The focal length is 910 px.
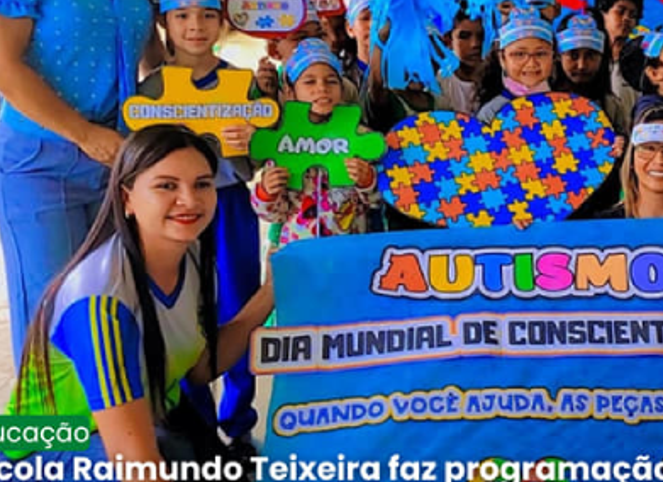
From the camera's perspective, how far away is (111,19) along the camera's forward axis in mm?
2094

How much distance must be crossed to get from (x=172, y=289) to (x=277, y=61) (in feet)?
4.28

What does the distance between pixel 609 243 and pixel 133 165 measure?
103 centimetres

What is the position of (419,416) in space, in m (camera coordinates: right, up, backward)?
(0.18, -0.36, -1.88)

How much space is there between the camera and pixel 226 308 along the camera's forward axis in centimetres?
243

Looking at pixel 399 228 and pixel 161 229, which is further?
pixel 399 228

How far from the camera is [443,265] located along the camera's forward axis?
201 centimetres

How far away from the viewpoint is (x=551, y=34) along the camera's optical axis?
2.31m

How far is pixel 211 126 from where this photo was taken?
2019mm

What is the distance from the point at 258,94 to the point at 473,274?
63 cm

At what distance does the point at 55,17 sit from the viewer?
2.04 metres

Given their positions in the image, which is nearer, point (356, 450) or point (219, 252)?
point (356, 450)

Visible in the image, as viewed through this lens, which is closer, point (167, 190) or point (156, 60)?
point (167, 190)

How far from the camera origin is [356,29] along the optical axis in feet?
9.51

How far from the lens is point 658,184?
6.63ft

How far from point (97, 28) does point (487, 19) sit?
132cm

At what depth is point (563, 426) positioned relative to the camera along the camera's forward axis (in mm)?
1866

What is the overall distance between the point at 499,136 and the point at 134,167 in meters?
0.88

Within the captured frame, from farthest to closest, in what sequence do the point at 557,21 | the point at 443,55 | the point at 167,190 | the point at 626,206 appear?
1. the point at 557,21
2. the point at 443,55
3. the point at 626,206
4. the point at 167,190

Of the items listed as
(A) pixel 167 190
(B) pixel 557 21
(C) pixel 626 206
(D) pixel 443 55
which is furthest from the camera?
(B) pixel 557 21

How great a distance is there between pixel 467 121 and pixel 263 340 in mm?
714

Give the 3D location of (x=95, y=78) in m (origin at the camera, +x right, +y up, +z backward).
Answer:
(-0.53, 0.37, -2.10)

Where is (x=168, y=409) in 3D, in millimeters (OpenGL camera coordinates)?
(-328, -341, -1904)
